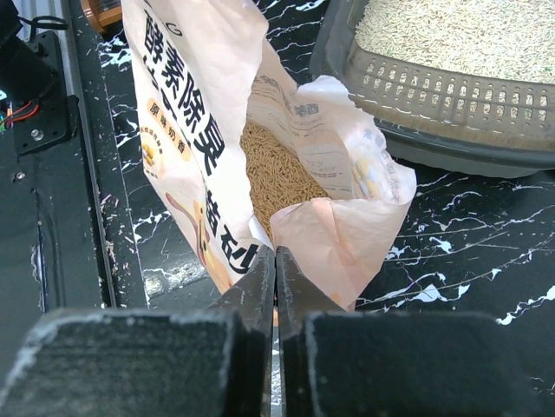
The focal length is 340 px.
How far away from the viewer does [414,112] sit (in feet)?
0.909

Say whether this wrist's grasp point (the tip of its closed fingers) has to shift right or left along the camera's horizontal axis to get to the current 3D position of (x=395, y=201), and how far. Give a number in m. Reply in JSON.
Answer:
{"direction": "right", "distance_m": 0.049}

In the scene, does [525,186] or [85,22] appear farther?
[85,22]

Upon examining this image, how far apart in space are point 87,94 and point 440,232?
1.533 feet

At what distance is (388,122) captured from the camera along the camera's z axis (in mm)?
286

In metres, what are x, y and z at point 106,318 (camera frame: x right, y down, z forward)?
(-0.018, 0.011, 0.034)

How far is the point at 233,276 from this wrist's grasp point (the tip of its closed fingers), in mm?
26

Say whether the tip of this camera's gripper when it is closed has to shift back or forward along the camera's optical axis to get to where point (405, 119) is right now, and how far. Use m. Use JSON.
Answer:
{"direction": "forward", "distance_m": 0.130}

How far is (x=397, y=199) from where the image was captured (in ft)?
0.460

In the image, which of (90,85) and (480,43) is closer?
(480,43)

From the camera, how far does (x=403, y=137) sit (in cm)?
28.2

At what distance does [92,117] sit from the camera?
436mm

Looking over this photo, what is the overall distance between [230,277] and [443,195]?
0.256 m

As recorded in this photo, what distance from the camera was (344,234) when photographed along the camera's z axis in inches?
5.87

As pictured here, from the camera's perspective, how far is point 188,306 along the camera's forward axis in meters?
0.330

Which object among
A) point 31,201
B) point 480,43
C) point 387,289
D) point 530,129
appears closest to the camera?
point 530,129

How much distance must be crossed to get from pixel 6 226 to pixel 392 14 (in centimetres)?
51.3

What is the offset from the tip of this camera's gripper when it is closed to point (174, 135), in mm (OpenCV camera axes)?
(-55, -60, 32)

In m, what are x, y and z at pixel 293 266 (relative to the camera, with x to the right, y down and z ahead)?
(0.004, 0.019, 0.118)

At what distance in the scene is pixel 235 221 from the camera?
0.144m

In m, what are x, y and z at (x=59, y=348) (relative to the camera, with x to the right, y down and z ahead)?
(-0.021, 0.013, 0.032)

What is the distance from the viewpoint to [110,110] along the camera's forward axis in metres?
0.433

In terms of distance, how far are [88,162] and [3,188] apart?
10.4cm

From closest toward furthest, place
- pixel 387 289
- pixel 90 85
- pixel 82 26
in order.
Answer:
pixel 387 289 → pixel 90 85 → pixel 82 26

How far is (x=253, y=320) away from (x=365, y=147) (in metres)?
0.098

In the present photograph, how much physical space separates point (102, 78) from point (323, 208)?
444 millimetres

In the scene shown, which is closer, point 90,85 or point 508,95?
point 508,95
